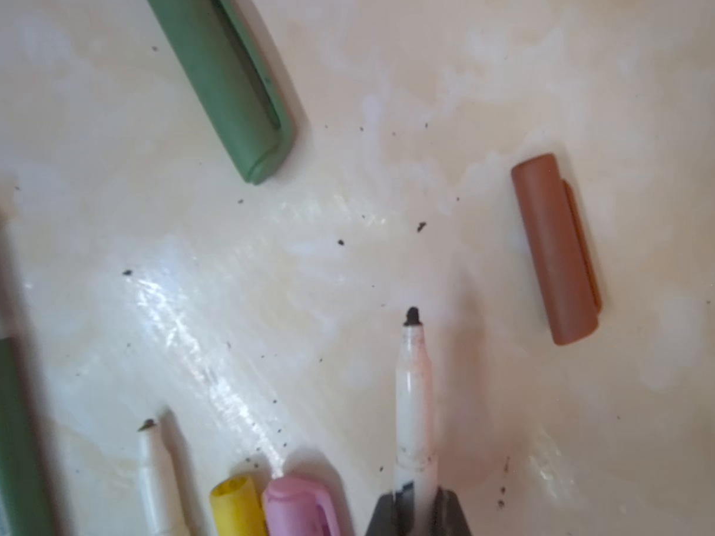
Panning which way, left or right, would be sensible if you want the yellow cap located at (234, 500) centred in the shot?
Left

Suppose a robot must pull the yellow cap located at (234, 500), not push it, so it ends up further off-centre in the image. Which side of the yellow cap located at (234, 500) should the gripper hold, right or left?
Left

